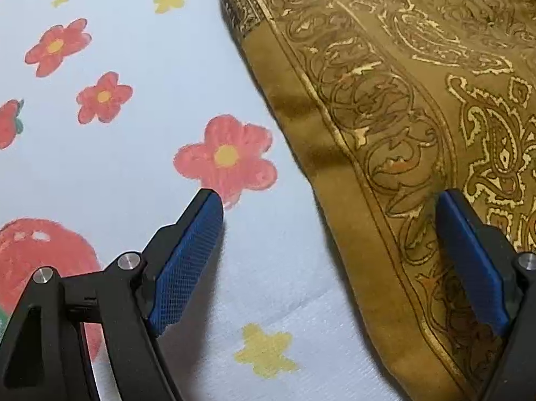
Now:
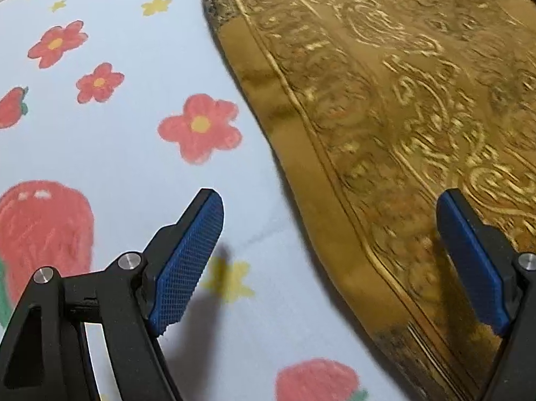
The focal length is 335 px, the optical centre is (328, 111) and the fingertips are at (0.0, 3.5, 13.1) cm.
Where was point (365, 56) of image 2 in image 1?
[425, 79]
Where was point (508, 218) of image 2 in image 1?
out of view
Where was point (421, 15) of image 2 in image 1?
[475, 33]
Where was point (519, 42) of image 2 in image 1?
out of view
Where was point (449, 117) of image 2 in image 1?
[519, 151]
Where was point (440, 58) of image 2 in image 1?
[512, 75]
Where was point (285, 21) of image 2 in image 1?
[321, 30]
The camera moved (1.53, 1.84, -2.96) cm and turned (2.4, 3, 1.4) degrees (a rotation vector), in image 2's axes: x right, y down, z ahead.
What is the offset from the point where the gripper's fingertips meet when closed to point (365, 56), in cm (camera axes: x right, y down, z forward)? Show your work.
In image 1: (425, 79)
Lens distortion: small
Corrected for the turn = (425, 79) rotated by (-2.4, -3, -1.4) degrees = (405, 91)
Shift in x = 405 - 365 = 40 px
Pixels from centre = 405 - 328 = 77 px
Depth = (focal length * move right - pixels from centre * move ahead) / shift = (335 * 1.53 - 77 * (-2.96)) / 40 = (512.55 - (-227.92)) / 40 = 740.47 / 40 = 18.5 cm
Right of the camera = (x - centre x) * depth / focal length = (365 - 328) * 18.5 / 335 = 2.0 cm
Down from the camera = (y - centre y) * depth / focal length = (56 - 111) * 18.5 / 335 = -3.0 cm
From the fingertips = (right, down, depth) - fingertips = (2.0, -3.0, 18.5) - (0.0, 3.5, 13.1) = (2.0, -6.5, 5.4) cm
Would the fingertips close on that exact spot? no
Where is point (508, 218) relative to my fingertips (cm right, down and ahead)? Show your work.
In image 1: out of view, so can't triangulate
Depth: about 13.1 cm
Right of the camera: about 8.2 cm
Down from the camera: about 4.9 cm
From the fingertips = (right, down, depth) - fingertips = (8.2, 4.9, 13.1) - (0.0, 3.5, 13.1) = (8.2, 1.4, 0.0) cm
Would the fingertips close on that exact spot? no
